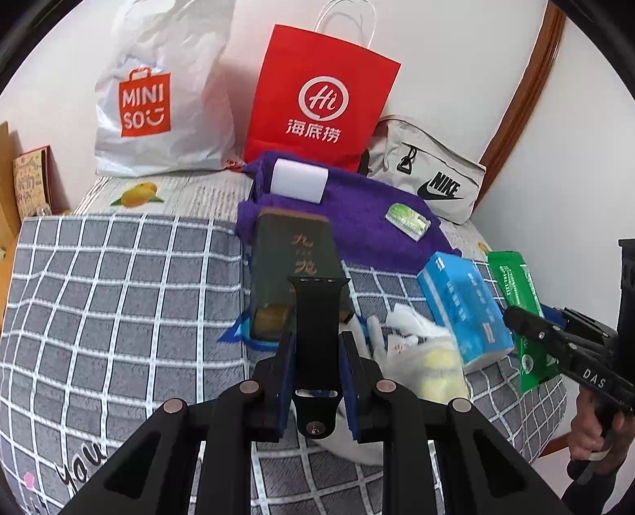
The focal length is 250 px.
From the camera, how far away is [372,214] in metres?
0.43

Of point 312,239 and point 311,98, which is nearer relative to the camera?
point 312,239

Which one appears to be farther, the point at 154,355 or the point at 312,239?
the point at 312,239

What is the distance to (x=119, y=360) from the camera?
15.0 cm

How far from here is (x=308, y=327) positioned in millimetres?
119

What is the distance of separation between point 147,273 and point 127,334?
0.07 metres

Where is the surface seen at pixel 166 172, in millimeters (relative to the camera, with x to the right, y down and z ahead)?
(-249, -146, 346)

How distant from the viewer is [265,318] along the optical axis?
0.19 meters

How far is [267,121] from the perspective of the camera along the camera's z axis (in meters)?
0.39

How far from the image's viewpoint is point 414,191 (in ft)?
1.64

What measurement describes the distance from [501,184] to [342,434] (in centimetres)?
85.1

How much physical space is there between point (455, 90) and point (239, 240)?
66.8 centimetres

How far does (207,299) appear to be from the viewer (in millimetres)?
222

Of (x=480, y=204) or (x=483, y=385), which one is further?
(x=480, y=204)

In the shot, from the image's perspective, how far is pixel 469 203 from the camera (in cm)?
54.5

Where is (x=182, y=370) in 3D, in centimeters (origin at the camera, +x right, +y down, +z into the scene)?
(-11.1, 9.1, 16.9)

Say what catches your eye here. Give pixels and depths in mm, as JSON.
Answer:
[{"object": "purple towel", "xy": [360, 208], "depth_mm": 434}, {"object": "blue tissue pack", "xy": [462, 306], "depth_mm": 257}, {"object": "white block", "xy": [297, 182], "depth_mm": 365}, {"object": "white bag", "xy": [156, 102], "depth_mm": 234}, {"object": "small green pack", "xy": [407, 221], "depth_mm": 412}, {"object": "beige pouch", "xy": [434, 176], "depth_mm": 486}]

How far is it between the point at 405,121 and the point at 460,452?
0.55 m
